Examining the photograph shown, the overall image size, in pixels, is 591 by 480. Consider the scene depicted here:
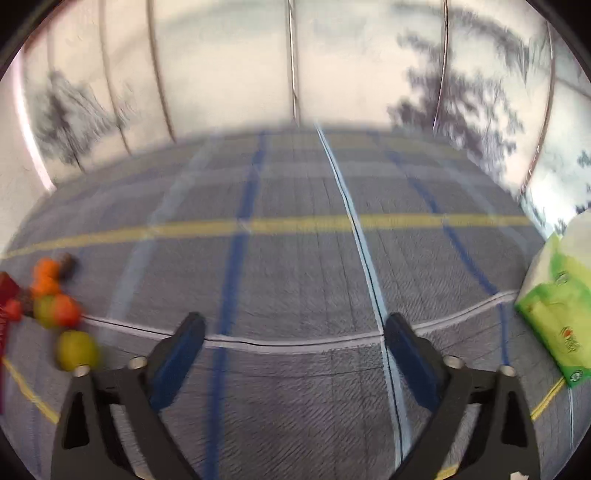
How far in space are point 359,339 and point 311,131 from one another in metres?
0.397

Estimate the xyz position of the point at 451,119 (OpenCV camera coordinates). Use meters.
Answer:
(0.531, -0.448, 0.538)

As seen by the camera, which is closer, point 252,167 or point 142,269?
point 142,269

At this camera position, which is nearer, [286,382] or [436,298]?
[286,382]

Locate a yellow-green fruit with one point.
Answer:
(77,350)

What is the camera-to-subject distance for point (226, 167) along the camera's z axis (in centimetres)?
30.8

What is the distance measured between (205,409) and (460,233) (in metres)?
0.277

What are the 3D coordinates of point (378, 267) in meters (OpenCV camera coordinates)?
(0.068, 0.013, 0.176)

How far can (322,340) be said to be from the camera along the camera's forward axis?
0.452ft

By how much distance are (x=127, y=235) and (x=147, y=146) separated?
0.936 meters

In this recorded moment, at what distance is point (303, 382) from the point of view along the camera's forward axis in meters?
0.120

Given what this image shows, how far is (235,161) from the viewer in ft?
1.053

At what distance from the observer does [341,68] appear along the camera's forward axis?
0.546 m

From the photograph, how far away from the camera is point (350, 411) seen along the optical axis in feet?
0.344

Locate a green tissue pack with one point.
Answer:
(558, 307)

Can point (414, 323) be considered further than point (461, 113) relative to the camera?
No

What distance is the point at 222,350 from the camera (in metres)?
0.134

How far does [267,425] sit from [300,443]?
22 mm

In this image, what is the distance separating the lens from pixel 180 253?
7.71 inches
